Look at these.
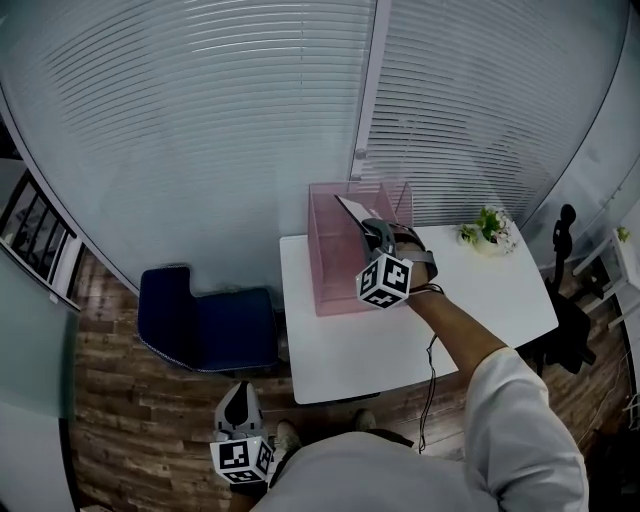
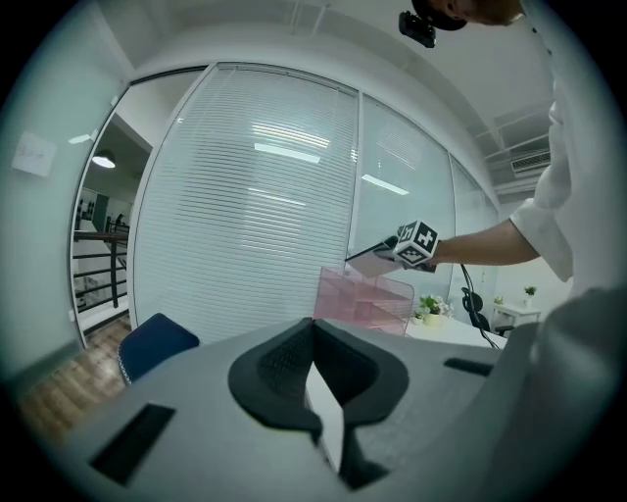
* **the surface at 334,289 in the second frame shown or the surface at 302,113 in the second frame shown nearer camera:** The surface at 334,289 in the second frame shown.
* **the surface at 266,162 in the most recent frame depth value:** 0.653 metres.
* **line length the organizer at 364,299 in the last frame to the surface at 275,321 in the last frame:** 0.470 metres.
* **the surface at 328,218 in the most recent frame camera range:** 0.731 metres.
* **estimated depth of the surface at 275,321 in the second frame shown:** 0.655 metres.
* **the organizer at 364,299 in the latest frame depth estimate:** 0.377 metres.
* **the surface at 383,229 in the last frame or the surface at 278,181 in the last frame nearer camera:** The surface at 278,181 in the last frame.
